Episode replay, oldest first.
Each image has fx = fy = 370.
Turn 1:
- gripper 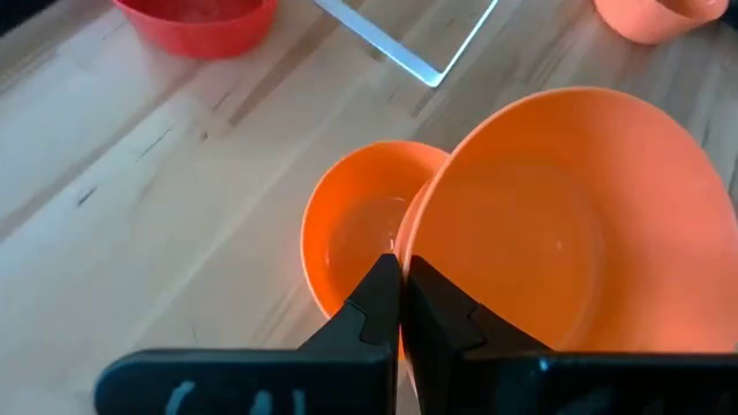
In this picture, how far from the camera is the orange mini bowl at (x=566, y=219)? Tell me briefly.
It's roughly 0.143 metres from the lens.

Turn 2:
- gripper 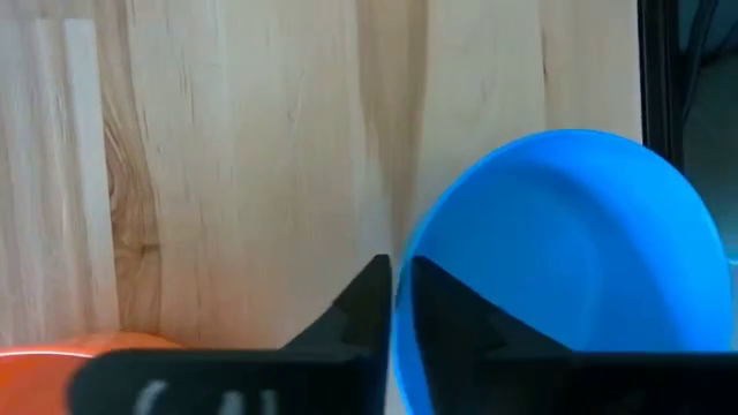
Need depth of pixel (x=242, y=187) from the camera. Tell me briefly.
0.137 metres or so.

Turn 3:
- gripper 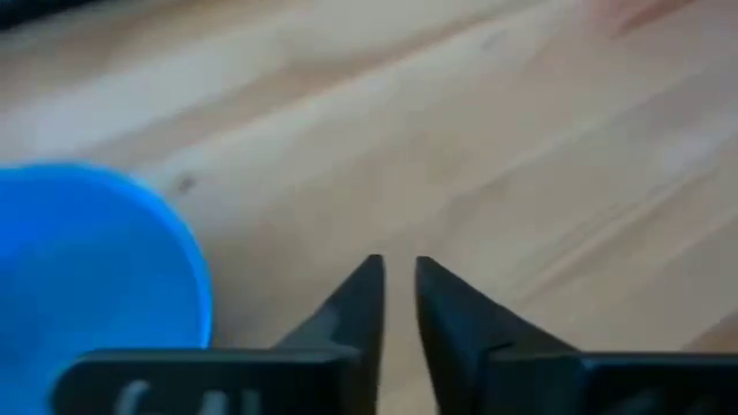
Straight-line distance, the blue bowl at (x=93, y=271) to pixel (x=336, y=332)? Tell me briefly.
I get 0.178 metres.

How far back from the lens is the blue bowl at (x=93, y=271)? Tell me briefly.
Depth: 0.182 metres.

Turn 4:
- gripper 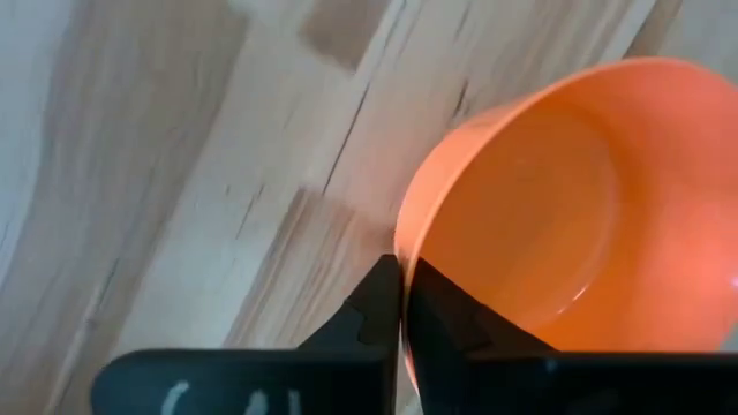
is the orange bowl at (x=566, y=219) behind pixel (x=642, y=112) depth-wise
Yes.

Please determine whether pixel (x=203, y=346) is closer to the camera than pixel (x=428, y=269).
No.

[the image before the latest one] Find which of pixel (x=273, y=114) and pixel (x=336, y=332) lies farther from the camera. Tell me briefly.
The farther one is pixel (x=273, y=114).

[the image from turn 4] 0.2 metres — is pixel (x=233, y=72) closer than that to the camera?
Yes.

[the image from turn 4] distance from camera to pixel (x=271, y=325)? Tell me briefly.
It's 0.148 metres away.

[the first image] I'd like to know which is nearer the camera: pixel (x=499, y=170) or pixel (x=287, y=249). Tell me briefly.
Should be pixel (x=499, y=170).

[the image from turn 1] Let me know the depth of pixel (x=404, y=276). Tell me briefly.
Somewhere near 0.091 metres.

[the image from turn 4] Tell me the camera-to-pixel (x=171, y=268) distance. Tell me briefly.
It's about 0.132 metres away.

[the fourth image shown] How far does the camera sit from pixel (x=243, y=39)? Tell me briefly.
That's 0.114 metres.

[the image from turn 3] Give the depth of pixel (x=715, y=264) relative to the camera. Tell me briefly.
Close to 0.235 metres.

